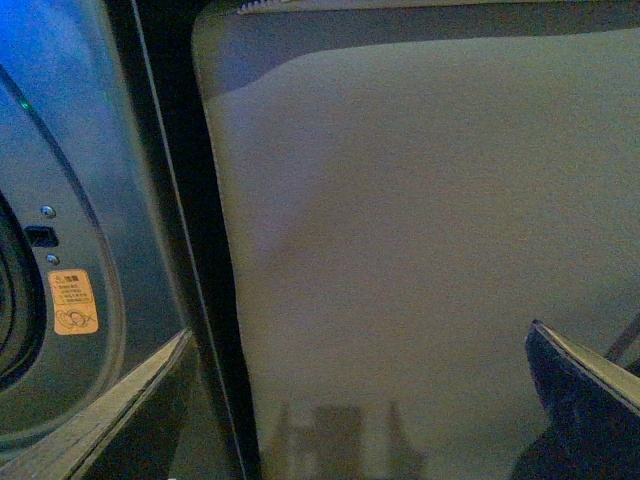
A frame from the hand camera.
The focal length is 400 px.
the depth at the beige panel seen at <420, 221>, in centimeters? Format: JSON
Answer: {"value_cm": 21.9}
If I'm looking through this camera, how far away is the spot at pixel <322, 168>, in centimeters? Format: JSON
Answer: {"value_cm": 20.3}
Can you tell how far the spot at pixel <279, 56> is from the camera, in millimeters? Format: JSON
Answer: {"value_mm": 176}
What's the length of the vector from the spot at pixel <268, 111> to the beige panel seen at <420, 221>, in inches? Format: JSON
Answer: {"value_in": 3.9}
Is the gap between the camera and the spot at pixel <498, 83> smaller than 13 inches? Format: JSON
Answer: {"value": true}
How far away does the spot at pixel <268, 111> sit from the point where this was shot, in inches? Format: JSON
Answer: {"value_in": 7.4}
